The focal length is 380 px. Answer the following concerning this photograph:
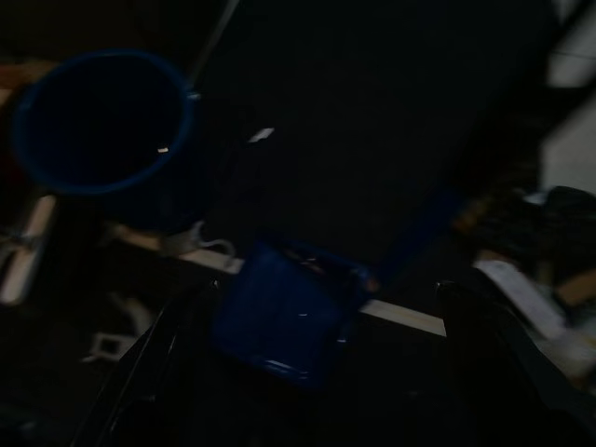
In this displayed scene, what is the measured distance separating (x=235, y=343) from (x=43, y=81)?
0.577 metres

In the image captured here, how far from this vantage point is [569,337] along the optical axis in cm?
69.3

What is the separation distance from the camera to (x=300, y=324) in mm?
733

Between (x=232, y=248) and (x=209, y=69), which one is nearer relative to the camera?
(x=232, y=248)

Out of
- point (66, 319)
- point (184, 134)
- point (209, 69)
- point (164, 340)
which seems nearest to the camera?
point (164, 340)

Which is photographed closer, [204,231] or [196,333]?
[196,333]

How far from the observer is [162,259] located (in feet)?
2.578

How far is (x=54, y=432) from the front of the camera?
2.216ft

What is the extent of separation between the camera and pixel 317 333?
0.726 metres

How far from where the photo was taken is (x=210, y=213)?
2.690 feet

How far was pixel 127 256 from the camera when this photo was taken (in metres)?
0.791

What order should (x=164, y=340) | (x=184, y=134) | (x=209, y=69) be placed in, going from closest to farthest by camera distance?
1. (x=164, y=340)
2. (x=184, y=134)
3. (x=209, y=69)

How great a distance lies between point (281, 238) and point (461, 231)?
1.235 ft

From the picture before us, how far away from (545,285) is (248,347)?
0.604 m

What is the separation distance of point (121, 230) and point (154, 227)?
10.4cm

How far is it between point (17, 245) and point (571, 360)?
3.345ft

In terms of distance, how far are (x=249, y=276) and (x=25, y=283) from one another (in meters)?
0.393

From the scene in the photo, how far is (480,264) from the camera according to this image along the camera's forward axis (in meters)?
0.767

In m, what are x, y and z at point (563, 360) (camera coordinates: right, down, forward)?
(0.481, 0.255, 0.683)

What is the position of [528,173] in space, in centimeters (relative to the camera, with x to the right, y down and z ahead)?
(47.8, -9.8, 78.1)

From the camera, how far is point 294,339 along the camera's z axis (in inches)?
28.46

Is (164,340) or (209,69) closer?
(164,340)

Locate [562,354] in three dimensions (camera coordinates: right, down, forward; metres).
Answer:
(0.481, 0.244, 0.685)
